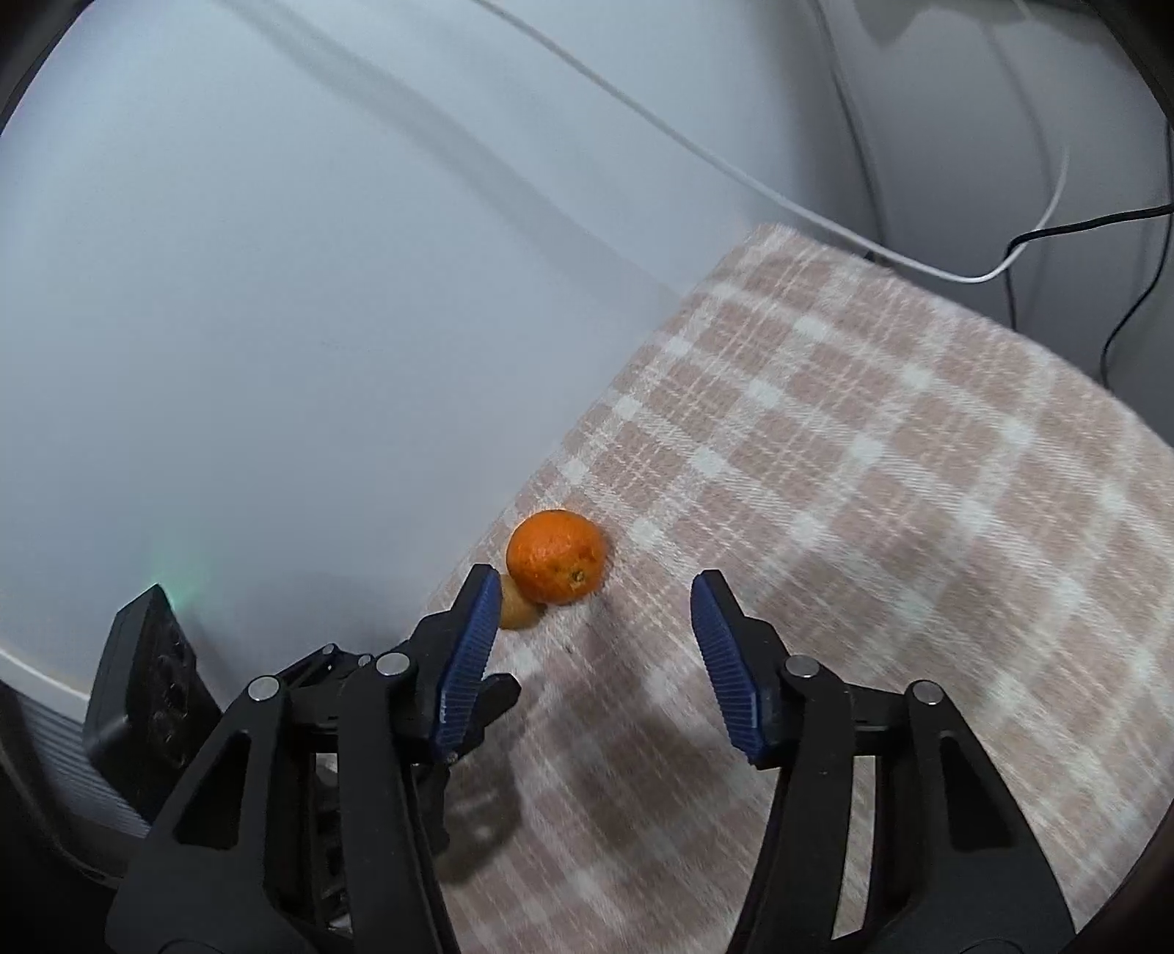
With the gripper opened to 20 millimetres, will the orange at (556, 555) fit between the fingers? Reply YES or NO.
NO

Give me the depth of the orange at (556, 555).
165 millimetres

